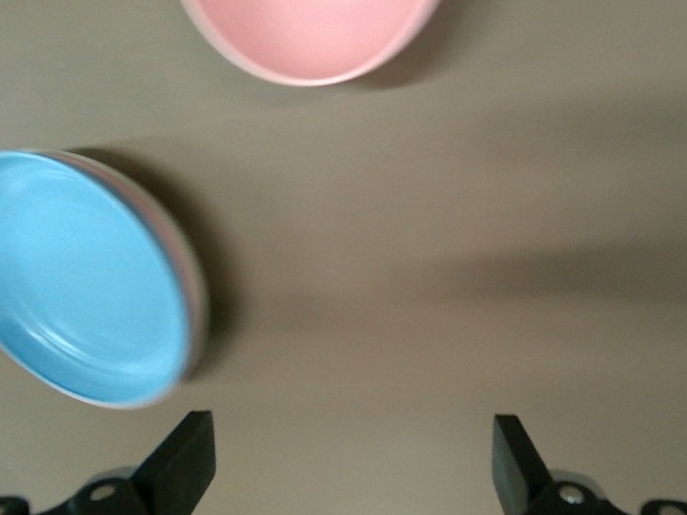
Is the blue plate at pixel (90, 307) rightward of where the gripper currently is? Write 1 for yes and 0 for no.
0
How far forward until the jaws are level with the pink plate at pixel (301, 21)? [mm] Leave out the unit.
119
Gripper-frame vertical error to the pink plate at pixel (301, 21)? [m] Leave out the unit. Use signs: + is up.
0.176
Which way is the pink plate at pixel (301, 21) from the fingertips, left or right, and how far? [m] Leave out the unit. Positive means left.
0.037
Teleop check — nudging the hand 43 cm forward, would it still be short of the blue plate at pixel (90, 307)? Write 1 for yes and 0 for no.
0
